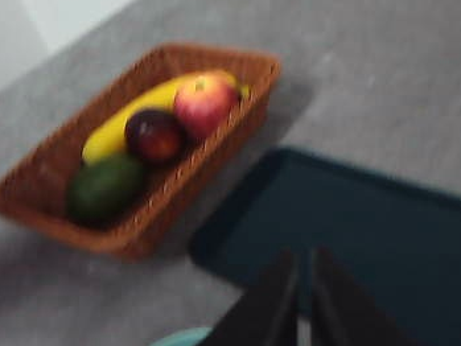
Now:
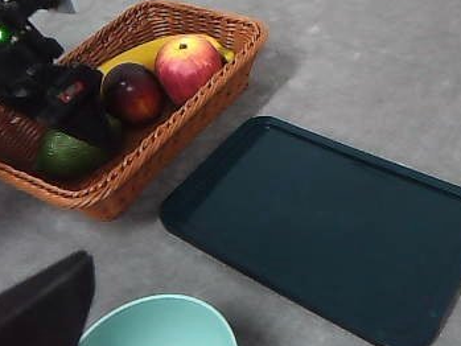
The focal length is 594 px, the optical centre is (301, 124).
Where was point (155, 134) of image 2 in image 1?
[177, 173]
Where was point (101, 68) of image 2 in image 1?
[121, 113]
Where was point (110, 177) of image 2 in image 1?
[137, 218]
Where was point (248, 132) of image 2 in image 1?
[270, 164]
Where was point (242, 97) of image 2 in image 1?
[261, 130]
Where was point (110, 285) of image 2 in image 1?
[143, 325]
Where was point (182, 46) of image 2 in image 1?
[199, 86]
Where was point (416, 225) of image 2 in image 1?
[445, 244]
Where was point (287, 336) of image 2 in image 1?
out of view
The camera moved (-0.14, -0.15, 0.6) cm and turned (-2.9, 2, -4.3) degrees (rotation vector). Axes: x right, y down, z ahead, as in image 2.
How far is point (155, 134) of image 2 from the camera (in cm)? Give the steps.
In image 1: (177, 173)
Lens distortion: small
Corrected for the turn = (177, 173) rotated by (2.9, -2, 4.3) degrees = (153, 133)
Parallax in x = 153 - 155 = -2 px, too small to triangulate
Depth ~ 53.8 cm
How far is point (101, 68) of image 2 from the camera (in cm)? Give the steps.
In image 1: (121, 113)
Lens distortion: small
Corrected for the turn = (121, 113) rotated by (2.9, -2, 4.3) degrees = (100, 68)
Parallax in x = 100 - 101 = -1 px, too small to triangulate
Depth ~ 66.5 cm
